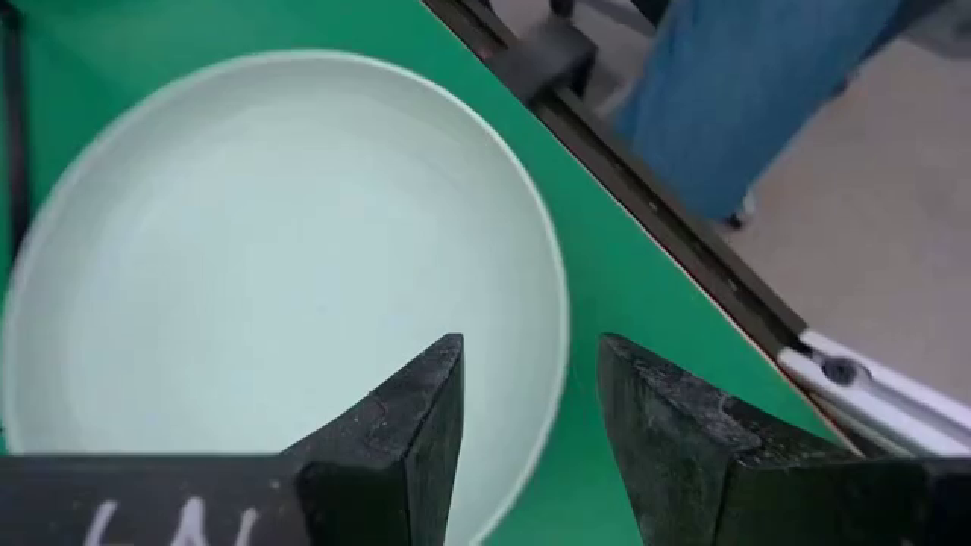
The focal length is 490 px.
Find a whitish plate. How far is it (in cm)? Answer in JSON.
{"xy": [292, 225], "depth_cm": 20.6}
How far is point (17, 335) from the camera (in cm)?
17.7
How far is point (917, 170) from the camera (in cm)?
72.4
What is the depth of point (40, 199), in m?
0.219
